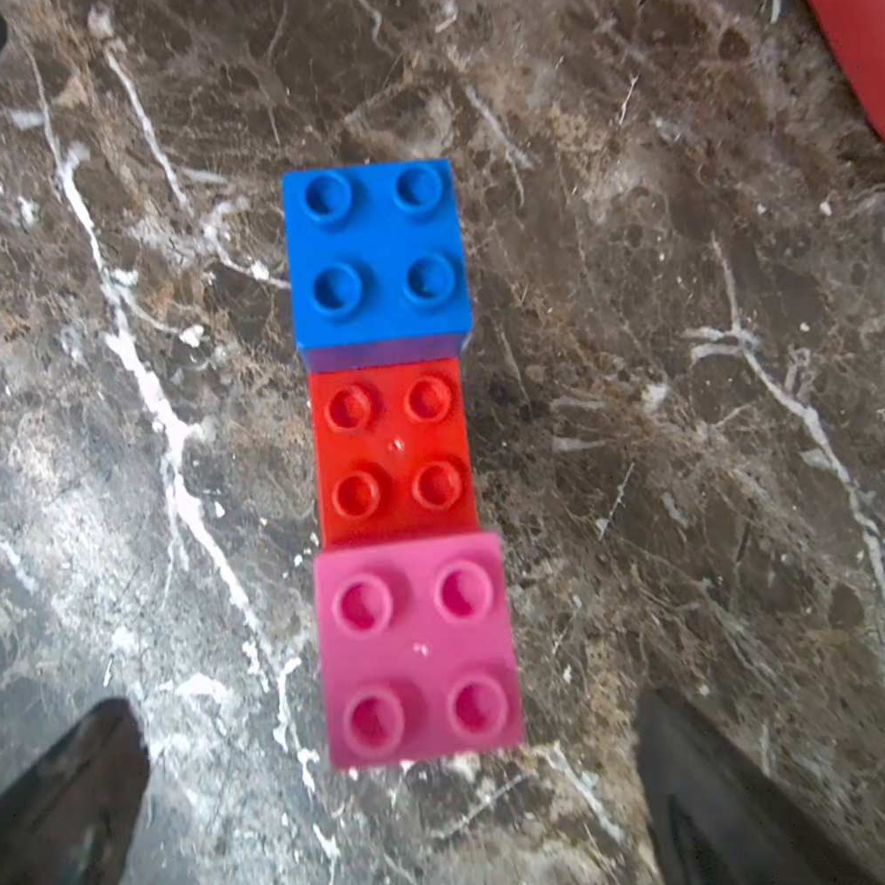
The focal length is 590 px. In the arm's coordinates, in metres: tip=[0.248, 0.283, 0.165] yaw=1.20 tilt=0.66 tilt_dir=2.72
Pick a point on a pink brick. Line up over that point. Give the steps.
Pink brick: at (411, 602)
Where the gripper would land: (391, 727)
Error right in the image ≈ 0.003 m
Error up in the image ≈ 0.018 m
Image right, in the arm's axes = (cos(yaw), sin(yaw)) = (cos(1.20), sin(1.20)) = (0.362, 0.932)
Image up, in the arm's axes = (-sin(yaw), cos(yaw)) = (-0.932, 0.362)
Move = error right × image right + error up × image up = 0.003 × (0.362, 0.932) + 0.018 × (-0.932, 0.362) = (-0.016, 0.009) m
Target = tip + move = (0.248, 0.283) + (-0.016, 0.009) = (0.232, 0.292) m
Length of the move = √((-0.016)² + 0.009²) = 0.018 m
Lined up before the move (within 0.02 m)? 0.018 < 0.02, so yes
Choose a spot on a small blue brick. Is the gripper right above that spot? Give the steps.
Small blue brick: at (382, 308)
Where the gripper would land: (391, 727)
Error right in the image ≈ -0.003 m
Error up in the image ≈ 0.064 m
Image right, in the arm's axes = (cos(yaw), sin(yaw)) = (cos(1.20), sin(1.20)) = (0.362, 0.932)
Image up, in the arm's axes = (-sin(yaw), cos(yaw)) = (-0.932, 0.362)
Move = error right × image right + error up × image up = -0.003 × (0.362, 0.932) + 0.064 × (-0.932, 0.362) = (-0.061, 0.020) m
Target = tip + move = (0.248, 0.283) + (-0.061, 0.020) = (0.187, 0.303) m
Length of the move = √((-0.061)² + 0.020²) = 0.064 m
Lined up (within 0.02 m)? 0.064 ≥ 0.02, so no
